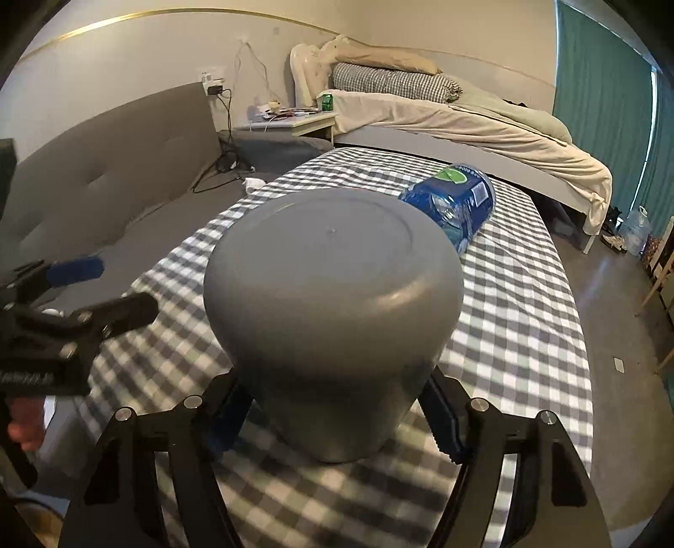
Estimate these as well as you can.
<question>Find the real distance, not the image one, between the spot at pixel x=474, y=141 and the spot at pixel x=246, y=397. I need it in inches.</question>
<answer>Approximately 61.7 in</answer>
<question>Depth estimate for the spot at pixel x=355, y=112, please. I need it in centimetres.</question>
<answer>Approximately 133.7 cm</answer>
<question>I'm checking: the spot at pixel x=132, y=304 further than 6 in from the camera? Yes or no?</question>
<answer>No</answer>
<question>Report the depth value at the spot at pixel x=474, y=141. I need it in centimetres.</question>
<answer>Approximately 114.7 cm</answer>
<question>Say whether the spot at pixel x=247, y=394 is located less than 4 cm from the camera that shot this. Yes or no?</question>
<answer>No</answer>
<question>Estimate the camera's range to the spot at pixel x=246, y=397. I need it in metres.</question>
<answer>Approximately 0.090 m</answer>
